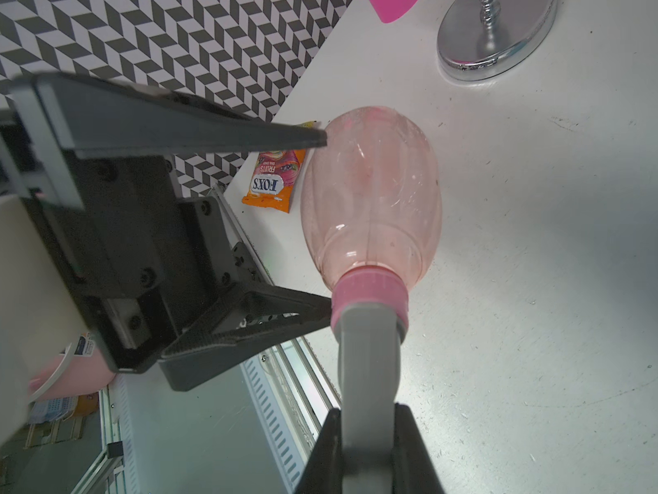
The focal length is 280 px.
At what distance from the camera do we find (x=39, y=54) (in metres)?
0.46

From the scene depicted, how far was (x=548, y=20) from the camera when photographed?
32.5 centimetres

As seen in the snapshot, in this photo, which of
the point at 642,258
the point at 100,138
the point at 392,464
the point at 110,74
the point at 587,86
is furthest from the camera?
the point at 110,74

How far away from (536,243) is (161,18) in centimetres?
65.5

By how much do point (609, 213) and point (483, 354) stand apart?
17.5 centimetres

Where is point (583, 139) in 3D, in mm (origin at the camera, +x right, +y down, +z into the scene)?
(267, -106, 272)

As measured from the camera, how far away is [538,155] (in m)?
0.29

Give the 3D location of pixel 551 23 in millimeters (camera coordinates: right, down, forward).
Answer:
(271, -254, 324)

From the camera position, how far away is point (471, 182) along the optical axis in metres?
0.33

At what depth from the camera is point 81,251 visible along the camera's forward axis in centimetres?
10.9

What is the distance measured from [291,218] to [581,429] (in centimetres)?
43.8

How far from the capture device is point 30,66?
1.533 feet

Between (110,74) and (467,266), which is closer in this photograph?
(467,266)

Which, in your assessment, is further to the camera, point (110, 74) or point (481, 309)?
point (110, 74)

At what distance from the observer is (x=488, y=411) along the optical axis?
257mm

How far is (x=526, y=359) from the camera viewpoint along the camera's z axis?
251mm

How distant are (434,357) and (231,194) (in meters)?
0.51

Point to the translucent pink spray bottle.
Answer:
(371, 193)
